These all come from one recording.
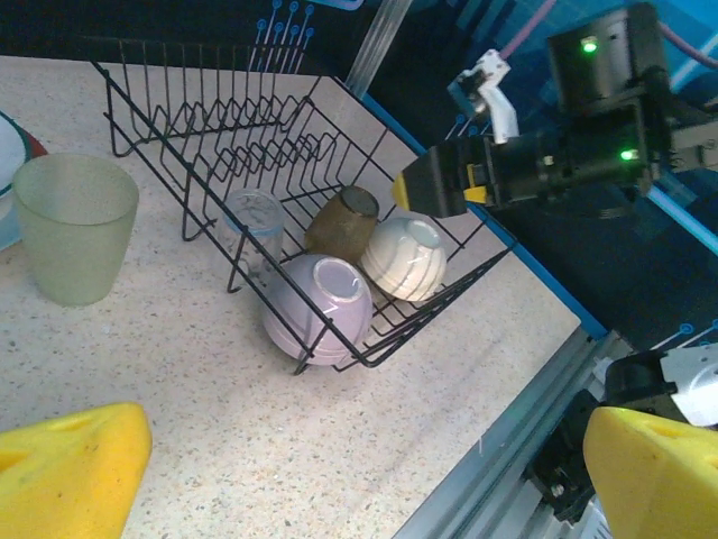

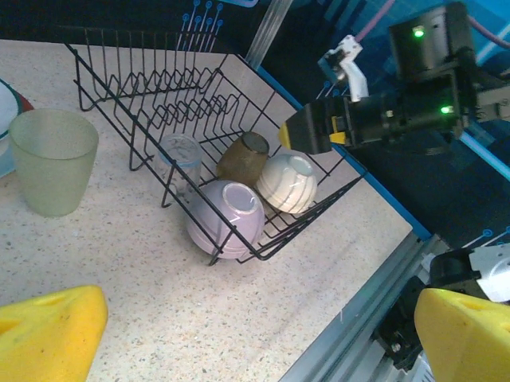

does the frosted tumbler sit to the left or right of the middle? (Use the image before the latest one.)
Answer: left
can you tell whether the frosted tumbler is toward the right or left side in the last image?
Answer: left
